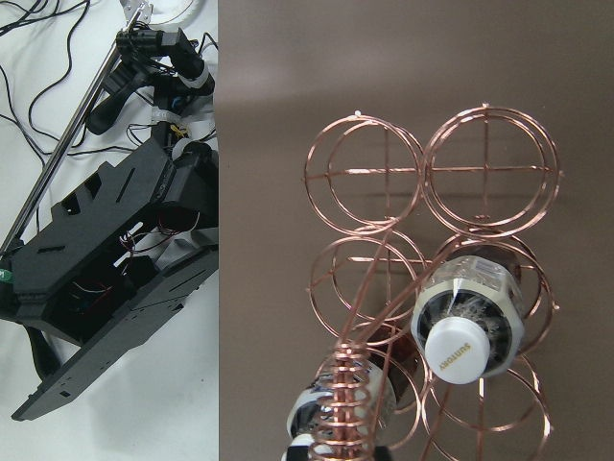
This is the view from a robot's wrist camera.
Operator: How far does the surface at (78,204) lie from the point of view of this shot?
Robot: ~0.593 metres
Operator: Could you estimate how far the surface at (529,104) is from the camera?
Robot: ~0.421 metres
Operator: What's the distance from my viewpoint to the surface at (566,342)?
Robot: ~0.417 metres
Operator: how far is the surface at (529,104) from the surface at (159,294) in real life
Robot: ~0.447 metres
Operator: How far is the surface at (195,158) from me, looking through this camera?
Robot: ~0.560 metres
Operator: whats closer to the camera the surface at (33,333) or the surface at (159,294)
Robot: the surface at (159,294)
